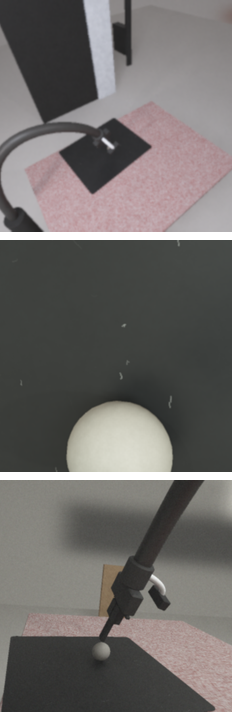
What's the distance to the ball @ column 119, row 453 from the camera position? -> 147 mm
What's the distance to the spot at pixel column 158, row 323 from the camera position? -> 165 mm
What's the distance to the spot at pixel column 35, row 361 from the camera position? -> 197 mm
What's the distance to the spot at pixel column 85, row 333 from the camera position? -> 181 mm
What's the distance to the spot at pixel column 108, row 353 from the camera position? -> 179 mm
